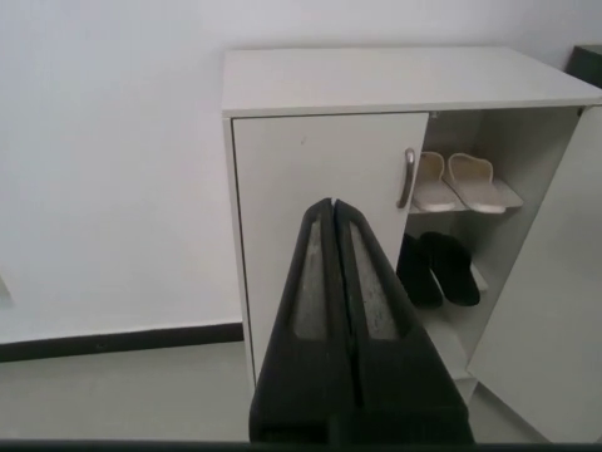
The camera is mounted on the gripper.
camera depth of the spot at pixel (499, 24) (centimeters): 70
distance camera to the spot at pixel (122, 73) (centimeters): 65
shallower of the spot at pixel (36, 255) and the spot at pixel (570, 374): spot at pixel (570, 374)
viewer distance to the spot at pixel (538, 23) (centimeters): 71
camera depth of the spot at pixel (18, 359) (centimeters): 96
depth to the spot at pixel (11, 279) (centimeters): 84
